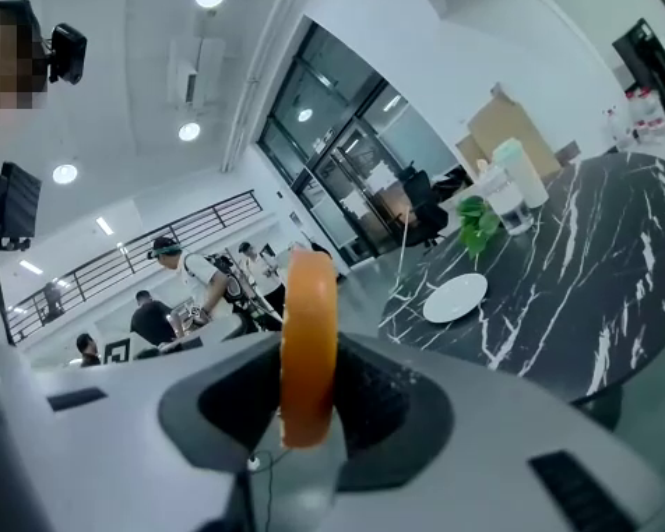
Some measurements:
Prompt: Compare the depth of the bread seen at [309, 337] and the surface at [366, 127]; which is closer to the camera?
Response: the bread seen at [309, 337]

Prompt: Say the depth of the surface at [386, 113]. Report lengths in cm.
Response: 303 centimetres

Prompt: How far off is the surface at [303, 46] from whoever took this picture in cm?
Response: 289 centimetres

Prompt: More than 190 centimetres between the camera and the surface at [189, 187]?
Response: yes

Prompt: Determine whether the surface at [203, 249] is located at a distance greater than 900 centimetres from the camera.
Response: no

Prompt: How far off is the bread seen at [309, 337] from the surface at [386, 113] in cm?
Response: 403 centimetres

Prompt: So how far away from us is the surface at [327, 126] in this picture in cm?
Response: 381 centimetres

